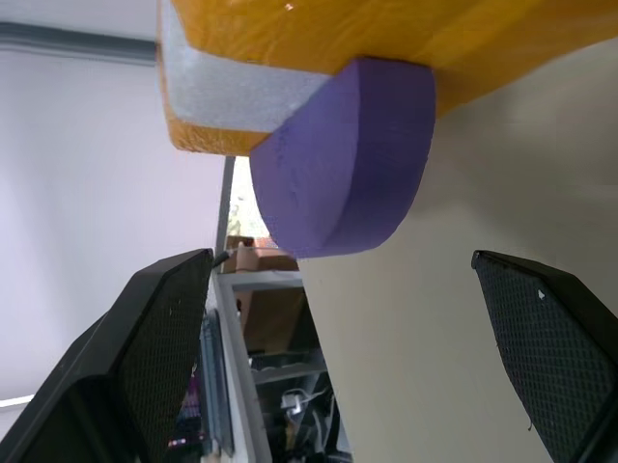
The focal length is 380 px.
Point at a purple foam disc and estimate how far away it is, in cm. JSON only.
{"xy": [348, 160], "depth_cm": 10.1}
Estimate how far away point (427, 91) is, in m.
0.099
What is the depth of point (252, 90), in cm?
11.3
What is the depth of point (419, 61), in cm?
9.8
